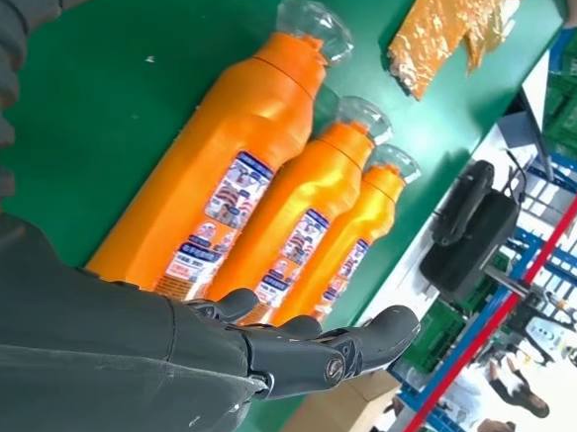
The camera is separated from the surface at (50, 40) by 0.230 m.
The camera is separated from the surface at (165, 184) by 0.281 m.
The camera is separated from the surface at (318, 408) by 0.790 m.
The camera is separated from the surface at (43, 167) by 0.259 m.
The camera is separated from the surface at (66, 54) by 0.239 m.
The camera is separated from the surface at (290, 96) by 0.292 m.
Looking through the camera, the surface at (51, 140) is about 0.256 m away.
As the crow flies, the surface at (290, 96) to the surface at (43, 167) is 0.161 m.
